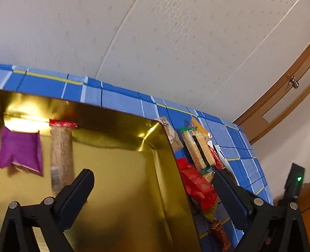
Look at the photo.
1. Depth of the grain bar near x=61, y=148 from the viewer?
15.4 cm
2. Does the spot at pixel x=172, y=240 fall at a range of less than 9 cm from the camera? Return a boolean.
false
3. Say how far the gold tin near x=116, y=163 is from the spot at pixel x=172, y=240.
15.2 cm
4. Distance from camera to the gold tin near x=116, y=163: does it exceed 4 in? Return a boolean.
true
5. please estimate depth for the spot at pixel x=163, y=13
23.2 cm
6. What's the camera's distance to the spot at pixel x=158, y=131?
24.6 cm
